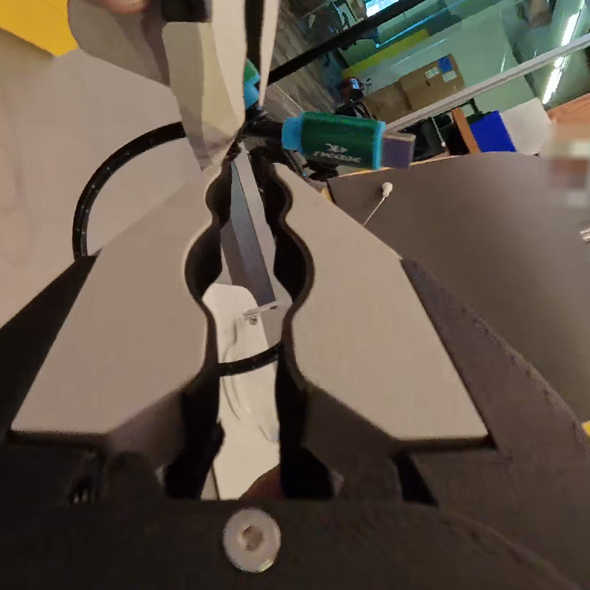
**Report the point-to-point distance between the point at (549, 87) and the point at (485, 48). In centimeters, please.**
I get 110.8 centimeters.

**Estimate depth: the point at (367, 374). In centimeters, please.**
Somewhere near 7.7 centimeters.

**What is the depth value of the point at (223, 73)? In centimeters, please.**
Depth: 13.1 centimeters.

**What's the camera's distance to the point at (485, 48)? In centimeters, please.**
Somewhere near 482.9 centimeters.

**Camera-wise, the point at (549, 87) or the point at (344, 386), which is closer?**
The point at (344, 386) is in front.

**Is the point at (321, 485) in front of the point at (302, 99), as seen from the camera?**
yep

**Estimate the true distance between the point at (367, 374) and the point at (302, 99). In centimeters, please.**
Looks like 490.7 centimeters.

